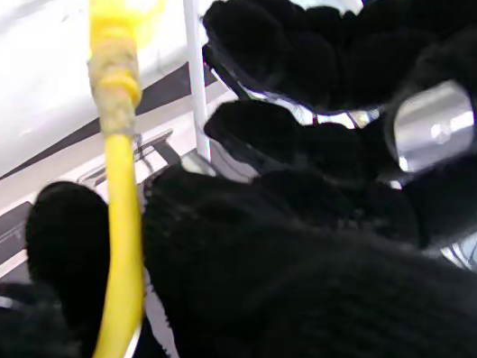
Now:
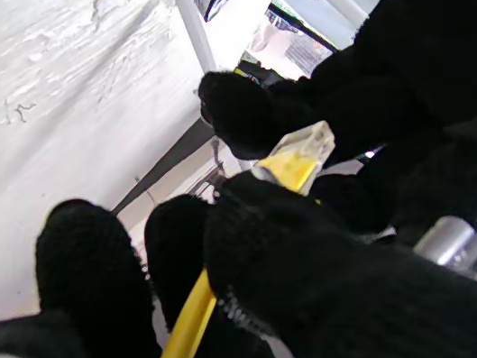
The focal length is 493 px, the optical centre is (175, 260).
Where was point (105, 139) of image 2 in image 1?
[59, 66]
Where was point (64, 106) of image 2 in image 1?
[23, 10]
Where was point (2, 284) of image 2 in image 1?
out of view
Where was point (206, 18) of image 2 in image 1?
out of view
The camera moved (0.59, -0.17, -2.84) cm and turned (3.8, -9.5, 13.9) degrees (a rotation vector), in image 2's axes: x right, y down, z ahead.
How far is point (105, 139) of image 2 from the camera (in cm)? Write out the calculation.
In image 1: (59, 66)
Lens distortion: small
Without the rotation = (59, 66) rotated by (-3.8, 9.5, -13.9) degrees = (107, 130)
Shift in y = 130 - 139 = -9 px, too small to triangulate
Depth ≈ 46.1 cm
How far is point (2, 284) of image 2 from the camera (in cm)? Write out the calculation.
In image 1: out of view, so can't triangulate
Depth ≈ 45.5 cm
